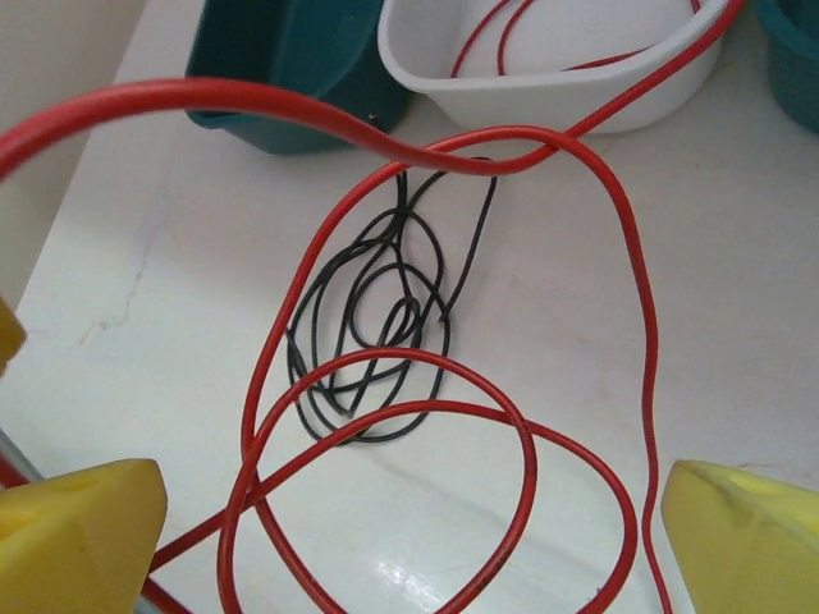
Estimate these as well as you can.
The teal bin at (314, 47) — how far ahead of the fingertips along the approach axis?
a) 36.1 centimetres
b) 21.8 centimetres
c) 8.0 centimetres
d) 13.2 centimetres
a
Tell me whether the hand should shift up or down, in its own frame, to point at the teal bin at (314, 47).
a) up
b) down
a
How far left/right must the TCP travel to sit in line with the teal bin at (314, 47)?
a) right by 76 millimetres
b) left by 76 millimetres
b
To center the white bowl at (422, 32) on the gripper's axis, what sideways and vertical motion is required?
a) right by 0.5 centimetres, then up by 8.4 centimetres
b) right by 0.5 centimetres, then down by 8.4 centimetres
a
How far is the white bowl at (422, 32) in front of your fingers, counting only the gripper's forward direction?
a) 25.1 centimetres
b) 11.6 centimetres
a
